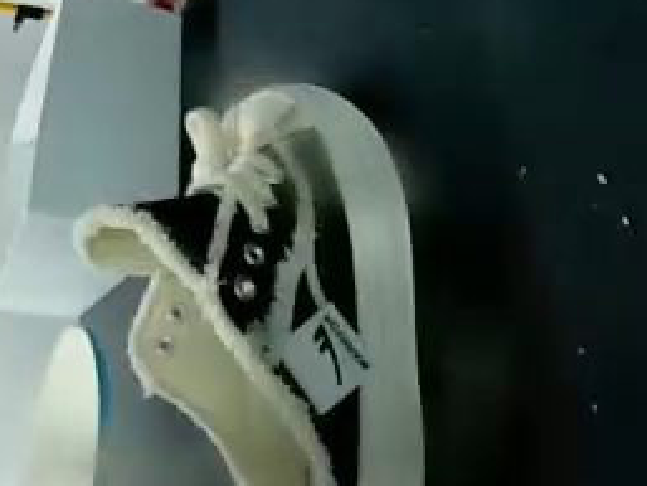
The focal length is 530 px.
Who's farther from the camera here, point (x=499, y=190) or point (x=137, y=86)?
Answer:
point (x=137, y=86)
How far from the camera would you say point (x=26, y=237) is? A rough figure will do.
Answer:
44 cm
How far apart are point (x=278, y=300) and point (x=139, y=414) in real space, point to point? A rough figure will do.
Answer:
35 cm
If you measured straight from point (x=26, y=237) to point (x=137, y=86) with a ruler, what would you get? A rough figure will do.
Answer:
19 cm
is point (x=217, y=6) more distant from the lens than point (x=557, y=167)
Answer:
yes
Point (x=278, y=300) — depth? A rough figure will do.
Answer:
21 cm
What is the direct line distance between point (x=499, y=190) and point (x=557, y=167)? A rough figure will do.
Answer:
3 cm
